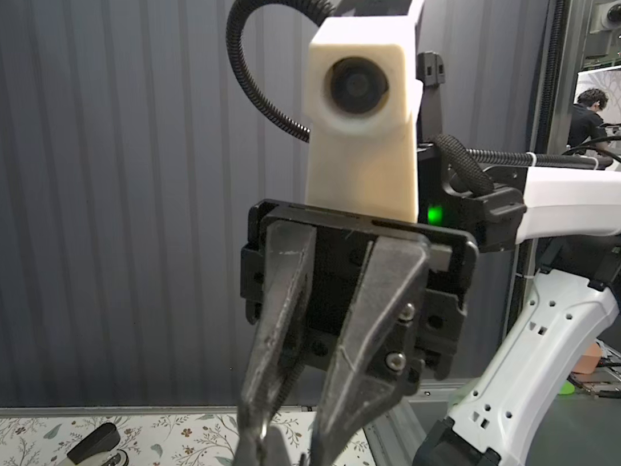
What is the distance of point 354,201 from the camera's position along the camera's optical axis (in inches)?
7.10

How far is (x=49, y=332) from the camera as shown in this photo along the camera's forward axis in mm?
634

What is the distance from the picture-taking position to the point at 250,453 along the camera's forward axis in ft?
0.269

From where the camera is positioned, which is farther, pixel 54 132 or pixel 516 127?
pixel 516 127

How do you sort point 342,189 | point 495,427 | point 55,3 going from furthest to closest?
point 55,3, point 495,427, point 342,189

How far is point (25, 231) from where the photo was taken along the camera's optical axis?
0.586m

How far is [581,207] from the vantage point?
35.4cm

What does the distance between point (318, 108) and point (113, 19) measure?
550 mm

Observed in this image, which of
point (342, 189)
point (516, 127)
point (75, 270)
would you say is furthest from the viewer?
point (516, 127)

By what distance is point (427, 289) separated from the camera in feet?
0.589

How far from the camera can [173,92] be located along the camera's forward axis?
571 millimetres

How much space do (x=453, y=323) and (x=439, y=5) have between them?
56.7 centimetres

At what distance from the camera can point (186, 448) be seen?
21.89 inches

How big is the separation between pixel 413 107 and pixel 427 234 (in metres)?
0.054

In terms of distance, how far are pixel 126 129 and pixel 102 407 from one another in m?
0.460

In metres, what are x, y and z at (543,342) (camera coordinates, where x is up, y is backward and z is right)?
(-0.100, -0.412, 0.222)

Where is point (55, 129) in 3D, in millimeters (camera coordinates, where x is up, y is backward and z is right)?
(153, -557, -404)

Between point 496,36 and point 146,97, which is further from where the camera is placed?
point 496,36

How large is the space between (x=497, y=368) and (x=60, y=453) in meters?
0.593

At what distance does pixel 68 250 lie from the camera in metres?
0.604

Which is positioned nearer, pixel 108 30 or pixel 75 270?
pixel 108 30

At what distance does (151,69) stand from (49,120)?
181 millimetres

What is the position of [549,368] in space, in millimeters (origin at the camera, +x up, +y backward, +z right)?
(-120, -402, 223)
